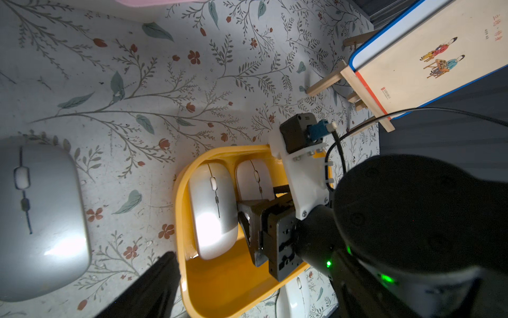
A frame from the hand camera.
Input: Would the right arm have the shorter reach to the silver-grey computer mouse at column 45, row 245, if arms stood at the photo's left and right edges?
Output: no
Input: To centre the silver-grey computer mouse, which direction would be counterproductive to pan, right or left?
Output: right
